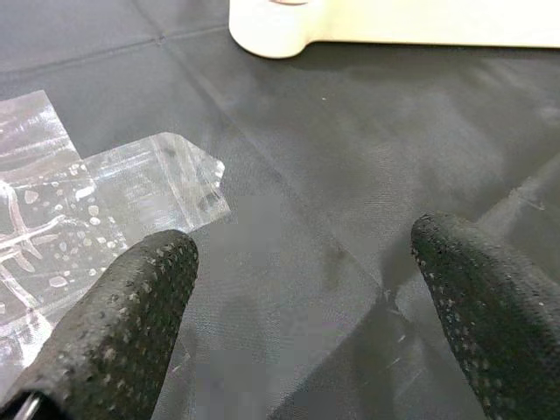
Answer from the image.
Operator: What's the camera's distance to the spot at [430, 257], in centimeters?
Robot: Estimated at 9.0 centimeters.
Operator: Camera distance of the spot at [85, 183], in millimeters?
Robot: Roughly 161 millimeters from the viewpoint.
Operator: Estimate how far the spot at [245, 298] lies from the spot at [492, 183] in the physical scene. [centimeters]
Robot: The distance is about 17.0 centimeters.
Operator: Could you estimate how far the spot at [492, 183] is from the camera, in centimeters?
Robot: It's 22.2 centimeters away.
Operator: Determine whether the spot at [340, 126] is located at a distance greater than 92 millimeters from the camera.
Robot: yes
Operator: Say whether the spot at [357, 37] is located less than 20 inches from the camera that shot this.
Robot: yes
